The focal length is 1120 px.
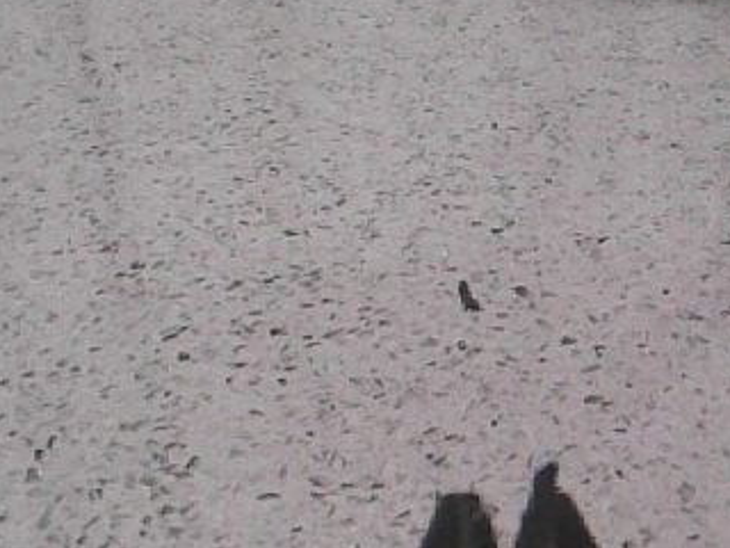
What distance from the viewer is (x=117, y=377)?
209mm

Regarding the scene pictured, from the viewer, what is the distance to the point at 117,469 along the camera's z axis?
0.19m

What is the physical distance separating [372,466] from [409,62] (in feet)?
0.51

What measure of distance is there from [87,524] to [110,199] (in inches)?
3.82

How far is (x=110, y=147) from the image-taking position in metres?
0.28

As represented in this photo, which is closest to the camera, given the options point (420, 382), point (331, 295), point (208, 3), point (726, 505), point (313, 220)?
point (726, 505)

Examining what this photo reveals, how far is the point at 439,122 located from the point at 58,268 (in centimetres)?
9.8

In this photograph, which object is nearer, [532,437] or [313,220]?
[532,437]

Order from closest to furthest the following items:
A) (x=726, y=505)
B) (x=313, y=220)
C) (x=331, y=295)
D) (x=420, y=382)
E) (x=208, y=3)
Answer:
1. (x=726, y=505)
2. (x=420, y=382)
3. (x=331, y=295)
4. (x=313, y=220)
5. (x=208, y=3)

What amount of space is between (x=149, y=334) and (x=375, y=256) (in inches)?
1.87

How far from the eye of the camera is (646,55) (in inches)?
12.18

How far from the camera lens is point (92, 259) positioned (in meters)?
0.24

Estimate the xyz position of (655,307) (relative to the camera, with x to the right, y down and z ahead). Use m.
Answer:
(0.057, 0.007, 0.215)

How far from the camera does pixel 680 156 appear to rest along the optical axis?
0.26m

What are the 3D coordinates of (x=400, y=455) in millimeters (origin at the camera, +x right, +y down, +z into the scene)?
(6, 30, 187)

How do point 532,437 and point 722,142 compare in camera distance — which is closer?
point 532,437

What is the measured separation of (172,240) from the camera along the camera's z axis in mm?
244

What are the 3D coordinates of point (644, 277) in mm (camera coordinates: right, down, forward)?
(57, 1, 223)

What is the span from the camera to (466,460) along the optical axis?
185 millimetres

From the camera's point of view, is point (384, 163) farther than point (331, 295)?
Yes

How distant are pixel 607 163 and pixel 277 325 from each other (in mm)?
93

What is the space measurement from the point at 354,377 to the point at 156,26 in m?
0.17

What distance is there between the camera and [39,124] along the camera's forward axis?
29.1cm
